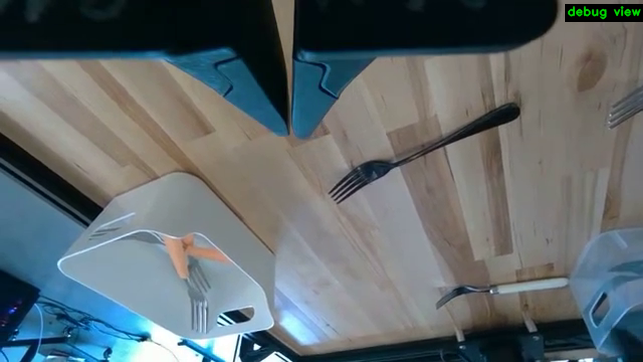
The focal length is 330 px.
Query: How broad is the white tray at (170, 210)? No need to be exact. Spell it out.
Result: Twenty centimetres
